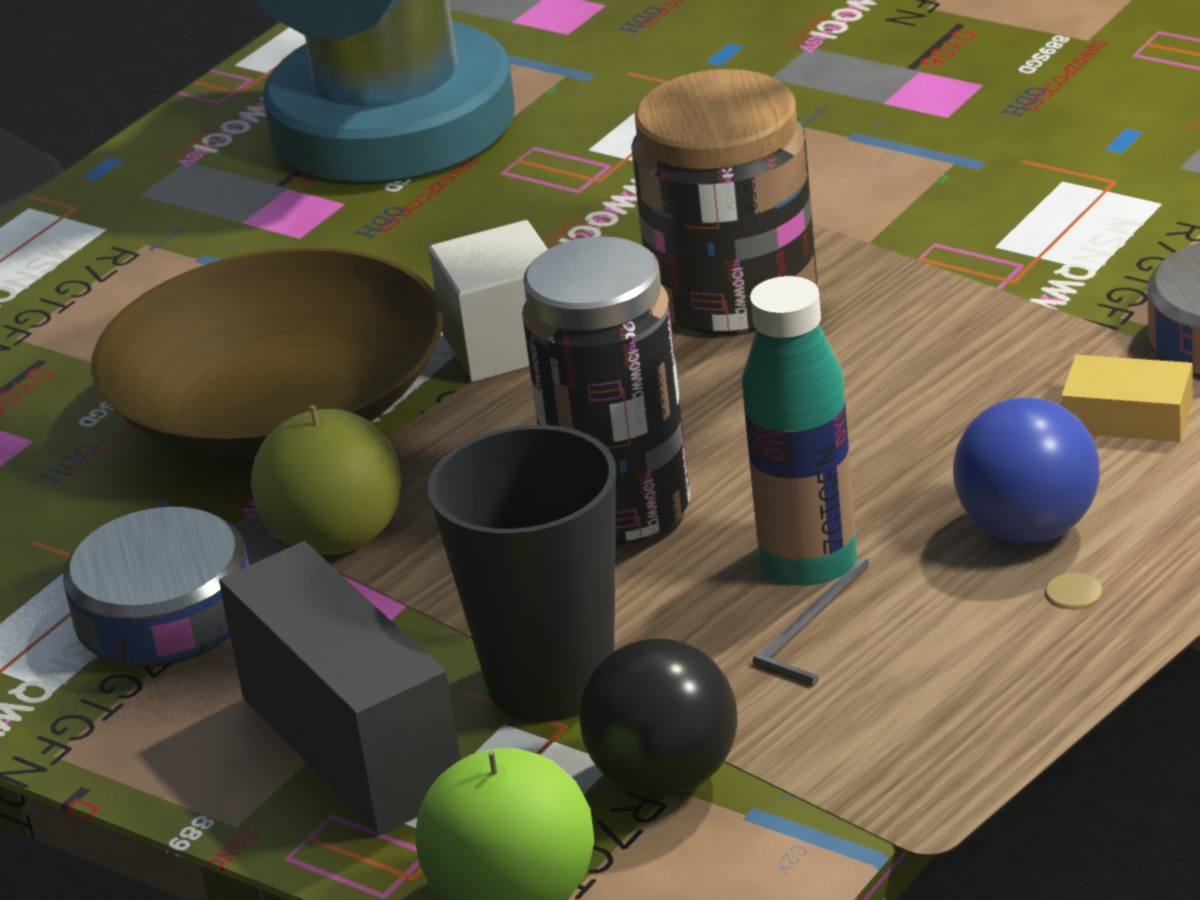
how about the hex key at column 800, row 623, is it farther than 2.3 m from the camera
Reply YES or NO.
NO
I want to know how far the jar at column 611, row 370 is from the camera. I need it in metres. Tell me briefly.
1.56 m.
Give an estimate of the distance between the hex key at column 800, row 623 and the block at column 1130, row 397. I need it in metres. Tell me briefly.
Straight line: 0.21 m.
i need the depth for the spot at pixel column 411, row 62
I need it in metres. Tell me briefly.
The depth is 1.93 m.
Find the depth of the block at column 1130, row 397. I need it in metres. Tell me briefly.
Around 1.63 m.
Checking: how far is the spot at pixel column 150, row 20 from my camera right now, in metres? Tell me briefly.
Looks like 3.70 m.
